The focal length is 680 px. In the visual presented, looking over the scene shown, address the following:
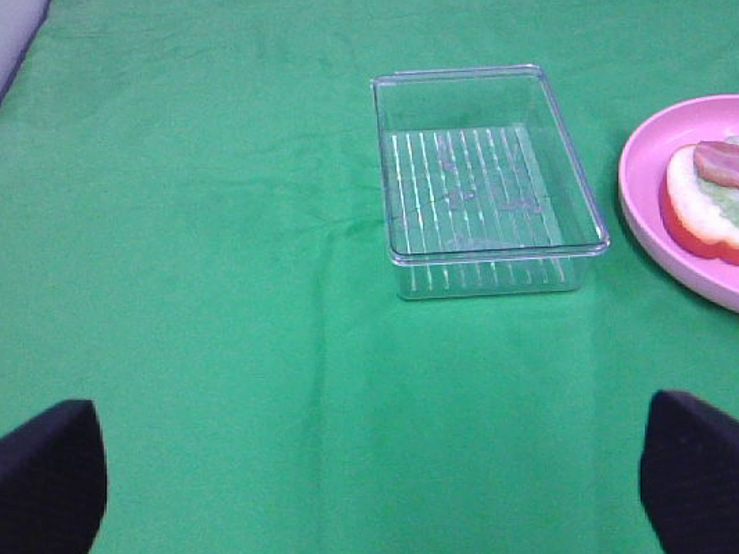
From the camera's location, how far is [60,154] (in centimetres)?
55.2

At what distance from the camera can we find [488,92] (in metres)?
0.54

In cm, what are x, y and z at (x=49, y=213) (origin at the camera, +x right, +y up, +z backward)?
(-23.7, 4.7, -50.9)

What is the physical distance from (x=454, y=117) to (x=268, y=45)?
8.28 inches

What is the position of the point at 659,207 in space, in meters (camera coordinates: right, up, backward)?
(0.207, 0.050, -0.490)

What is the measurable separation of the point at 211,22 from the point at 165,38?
0.05 metres

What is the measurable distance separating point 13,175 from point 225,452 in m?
0.30

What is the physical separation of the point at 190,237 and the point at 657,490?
419 millimetres

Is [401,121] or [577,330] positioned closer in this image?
[577,330]

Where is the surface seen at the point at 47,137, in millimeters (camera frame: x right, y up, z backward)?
(-265, 115, -566)

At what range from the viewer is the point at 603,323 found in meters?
0.43

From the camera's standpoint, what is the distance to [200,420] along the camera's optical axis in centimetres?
39.8

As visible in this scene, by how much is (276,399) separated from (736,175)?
13.69 inches

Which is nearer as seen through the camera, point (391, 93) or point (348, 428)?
point (348, 428)

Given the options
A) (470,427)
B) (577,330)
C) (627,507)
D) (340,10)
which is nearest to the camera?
(627,507)

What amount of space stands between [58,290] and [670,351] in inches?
15.58

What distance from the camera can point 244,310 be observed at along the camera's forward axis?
447mm

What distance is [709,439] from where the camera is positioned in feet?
0.33

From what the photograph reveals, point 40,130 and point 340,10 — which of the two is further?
point 340,10

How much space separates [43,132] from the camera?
57.0 cm

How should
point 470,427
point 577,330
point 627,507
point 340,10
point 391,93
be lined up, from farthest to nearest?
point 340,10 > point 391,93 > point 577,330 > point 470,427 > point 627,507

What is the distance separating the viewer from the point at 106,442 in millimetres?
391

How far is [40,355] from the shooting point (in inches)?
16.92
